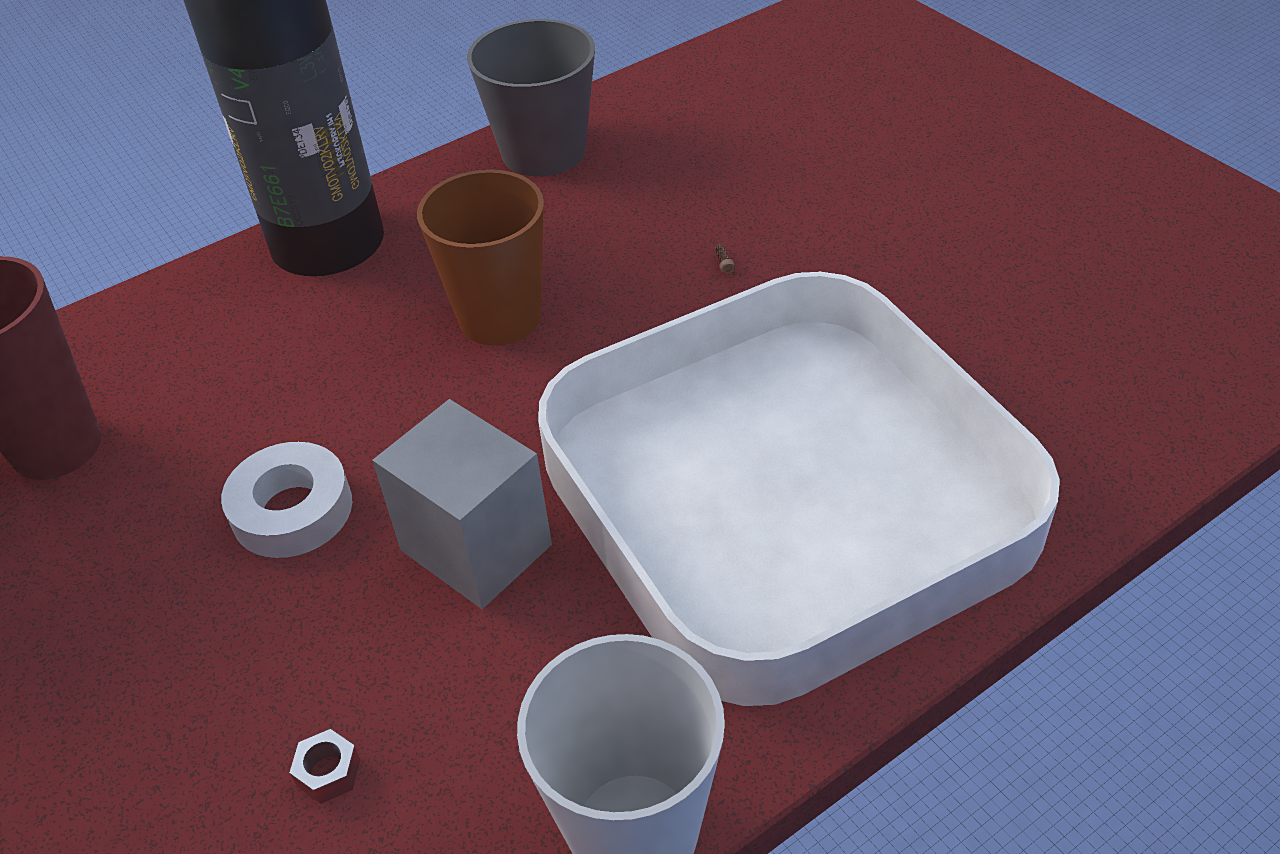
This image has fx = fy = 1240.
The nut near (318, 752) and the spot at pixel (1213, 123): which of them is farther from the lens?
The spot at pixel (1213, 123).
Judging from the image, how far is the nut near (318, 752) from the cup near (493, 270)? Roughly is fine.
28 centimetres.
how far the spot at pixel (764, 374) from the spot at pixel (478, 16)
Roughly is fine.
240 centimetres.
Camera distance of the spot at pixel (475, 103)? Roughly is fine.
263 centimetres.
camera to the cup near (493, 270) distance pls
Roughly is fine.
70 centimetres.
Nearer to camera: the spot at pixel (538, 98), or the spot at pixel (457, 432)?
The spot at pixel (457, 432).
Give me the depth of the spot at pixel (345, 243). Roughly is fine.
79 centimetres.
